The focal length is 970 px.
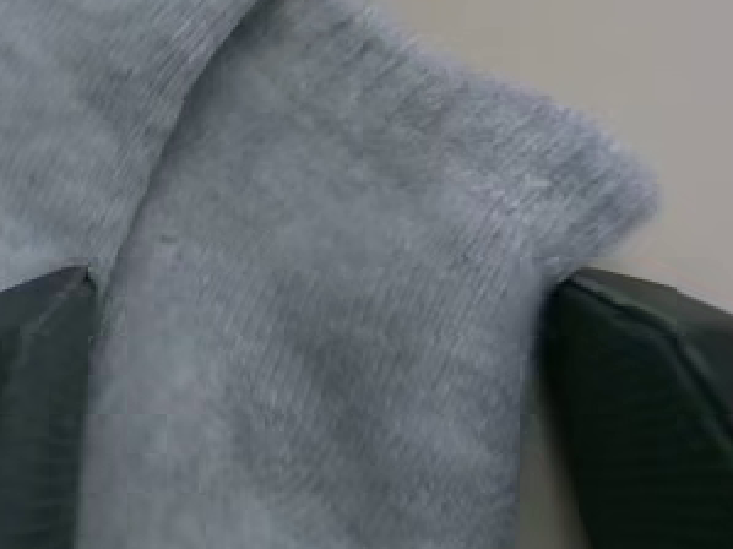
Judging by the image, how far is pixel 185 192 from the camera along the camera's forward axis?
9.9 centimetres

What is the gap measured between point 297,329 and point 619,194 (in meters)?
0.032

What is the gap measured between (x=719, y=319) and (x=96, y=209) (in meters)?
0.057

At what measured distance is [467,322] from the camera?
9.0 cm

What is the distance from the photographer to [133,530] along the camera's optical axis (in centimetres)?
8.6

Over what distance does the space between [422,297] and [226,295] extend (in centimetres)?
2.0

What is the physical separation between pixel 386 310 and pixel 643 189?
0.091ft

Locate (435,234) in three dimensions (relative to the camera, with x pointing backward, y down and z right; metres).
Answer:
(-0.092, -0.004, 0.006)

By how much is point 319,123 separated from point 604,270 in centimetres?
3.1

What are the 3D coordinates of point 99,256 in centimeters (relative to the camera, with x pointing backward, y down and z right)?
(-9.4, -0.2, -2.7)

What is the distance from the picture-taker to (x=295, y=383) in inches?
3.64

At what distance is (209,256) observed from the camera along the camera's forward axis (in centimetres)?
9.7

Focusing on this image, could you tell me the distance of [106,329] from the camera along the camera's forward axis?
0.093 meters

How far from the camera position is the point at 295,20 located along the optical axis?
0.100 m

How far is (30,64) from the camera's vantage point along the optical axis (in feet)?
0.311

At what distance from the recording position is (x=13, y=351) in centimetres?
6.9

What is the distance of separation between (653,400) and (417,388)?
0.020 m

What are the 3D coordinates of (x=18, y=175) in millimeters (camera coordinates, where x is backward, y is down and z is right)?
(-94, -10, -35)
